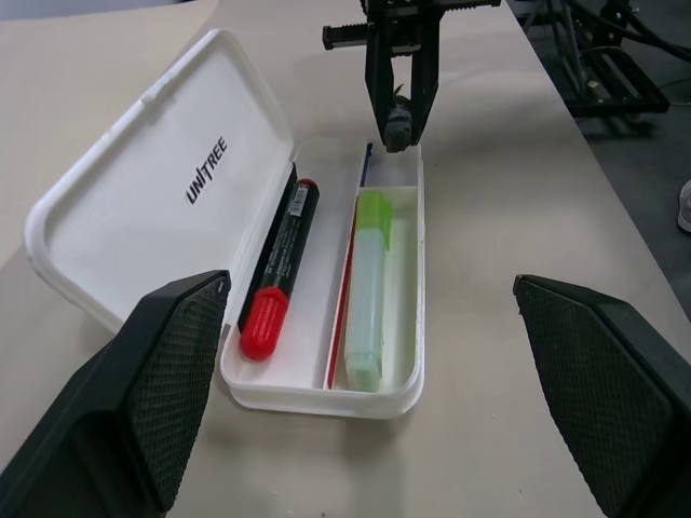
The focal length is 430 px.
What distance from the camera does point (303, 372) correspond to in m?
0.194

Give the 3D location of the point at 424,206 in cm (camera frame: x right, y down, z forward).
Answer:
(4.8, -3.3, 25.6)

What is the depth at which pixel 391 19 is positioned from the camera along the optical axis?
0.226 meters

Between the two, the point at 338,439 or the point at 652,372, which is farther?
the point at 338,439

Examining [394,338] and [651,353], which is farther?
[394,338]

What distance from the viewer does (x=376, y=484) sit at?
0.160 meters

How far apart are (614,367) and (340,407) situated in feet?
0.405

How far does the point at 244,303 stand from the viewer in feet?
0.686

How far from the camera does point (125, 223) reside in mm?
158

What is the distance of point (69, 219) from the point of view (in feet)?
0.448

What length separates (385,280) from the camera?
8.72 inches

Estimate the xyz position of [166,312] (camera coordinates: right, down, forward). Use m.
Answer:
(-0.030, 0.009, 0.072)

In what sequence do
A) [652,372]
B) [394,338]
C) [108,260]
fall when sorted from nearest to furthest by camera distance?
1. [652,372]
2. [108,260]
3. [394,338]

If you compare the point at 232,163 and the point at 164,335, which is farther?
the point at 232,163

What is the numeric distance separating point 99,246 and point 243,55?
14.9cm

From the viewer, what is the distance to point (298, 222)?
237 millimetres

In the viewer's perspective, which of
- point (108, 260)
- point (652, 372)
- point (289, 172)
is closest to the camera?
point (652, 372)

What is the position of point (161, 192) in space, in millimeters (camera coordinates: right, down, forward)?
(-76, -28, 175)

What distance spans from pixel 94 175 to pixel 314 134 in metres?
0.191

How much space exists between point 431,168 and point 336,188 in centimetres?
6.5

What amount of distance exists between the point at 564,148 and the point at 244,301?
9.21 inches

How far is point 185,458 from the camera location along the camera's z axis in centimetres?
7.4
